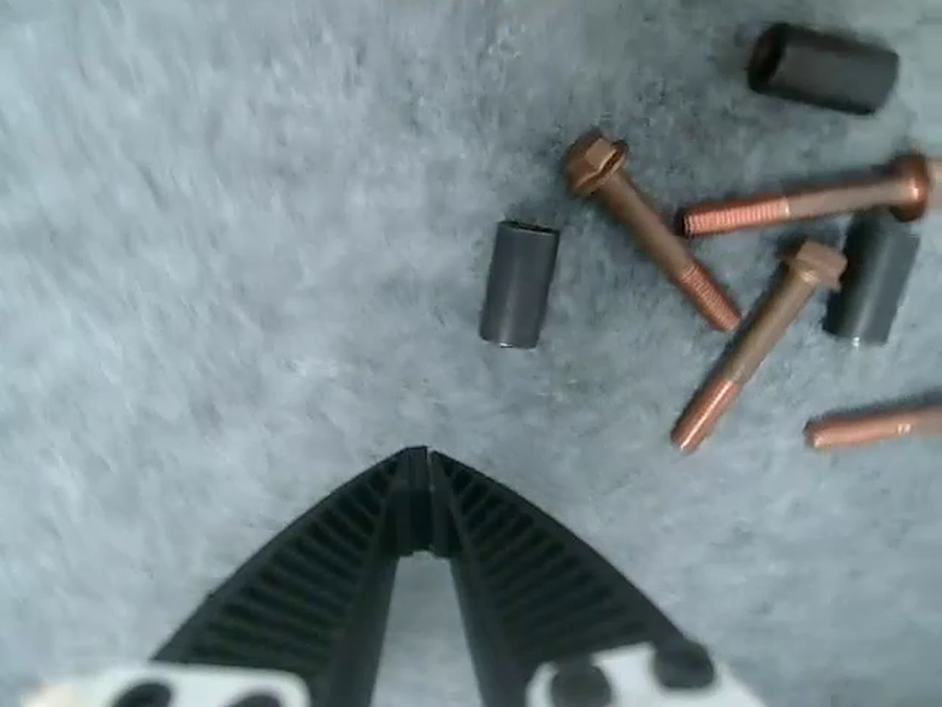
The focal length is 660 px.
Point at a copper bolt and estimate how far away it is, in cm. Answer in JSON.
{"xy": [593, 158], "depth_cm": 17.8}
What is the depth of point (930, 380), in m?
0.225
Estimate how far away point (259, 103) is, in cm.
18.2
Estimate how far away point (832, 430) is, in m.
0.220
